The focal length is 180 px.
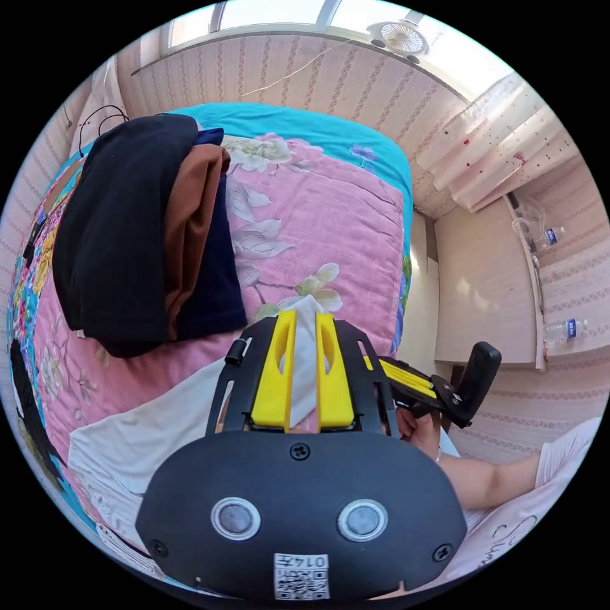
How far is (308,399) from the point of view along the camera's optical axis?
23.6cm

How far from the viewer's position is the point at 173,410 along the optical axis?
0.617ft

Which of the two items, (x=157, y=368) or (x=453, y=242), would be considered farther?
(x=453, y=242)

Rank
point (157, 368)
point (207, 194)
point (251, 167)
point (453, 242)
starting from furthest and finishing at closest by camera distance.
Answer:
point (453, 242)
point (251, 167)
point (157, 368)
point (207, 194)

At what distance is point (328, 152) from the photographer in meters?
0.323

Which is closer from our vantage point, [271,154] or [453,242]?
[271,154]

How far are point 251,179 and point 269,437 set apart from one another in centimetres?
38.0

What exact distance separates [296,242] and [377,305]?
165mm

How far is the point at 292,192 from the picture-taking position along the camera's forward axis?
28.7 centimetres

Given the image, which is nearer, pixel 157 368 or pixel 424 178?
pixel 157 368

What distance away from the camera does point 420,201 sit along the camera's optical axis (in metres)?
1.124

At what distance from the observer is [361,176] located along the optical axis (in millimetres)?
322

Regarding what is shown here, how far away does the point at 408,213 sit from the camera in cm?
35.5

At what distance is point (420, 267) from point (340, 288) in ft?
3.931

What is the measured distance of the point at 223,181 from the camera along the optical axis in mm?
226

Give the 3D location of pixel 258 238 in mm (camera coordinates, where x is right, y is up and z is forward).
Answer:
(-74, 113, 259)

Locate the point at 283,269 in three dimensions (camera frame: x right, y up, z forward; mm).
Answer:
(-34, 61, 258)

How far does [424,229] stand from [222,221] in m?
1.589

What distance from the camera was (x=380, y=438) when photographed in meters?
0.048

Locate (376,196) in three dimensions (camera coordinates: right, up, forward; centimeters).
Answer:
(14.9, 24.4, 31.8)

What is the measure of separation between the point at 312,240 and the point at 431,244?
1441mm

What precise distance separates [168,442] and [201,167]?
0.365 meters

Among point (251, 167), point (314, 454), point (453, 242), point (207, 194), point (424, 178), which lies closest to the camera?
point (314, 454)
